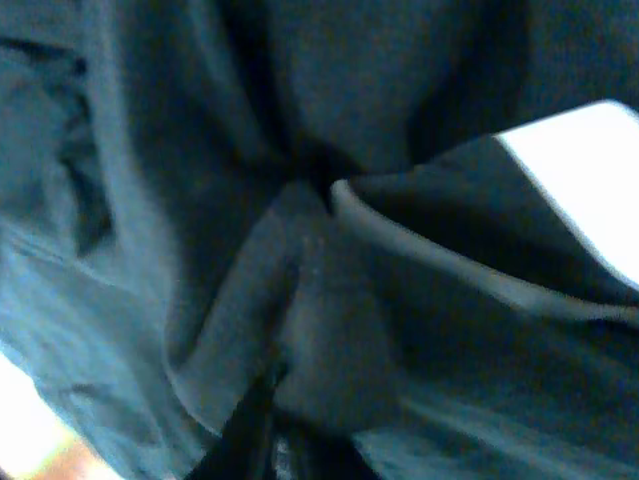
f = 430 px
Q1. Give the depth of the point at (421,358) relative to the camera. Give it in cm.
A1. 12.7 centimetres

Q2. Which one's nearer, the point at (593,58) or the point at (469,275)?
A2. The point at (593,58)

Q3. Which has more distance from the camera: the point at (583,135) or the point at (37,399)?
A3. The point at (37,399)

Q4. How much distance separates the camera from the point at (493,183), in cm?
A4. 11.2 centimetres

Q5. Range to the point at (388,43), in cm?
A5. 10.9 centimetres

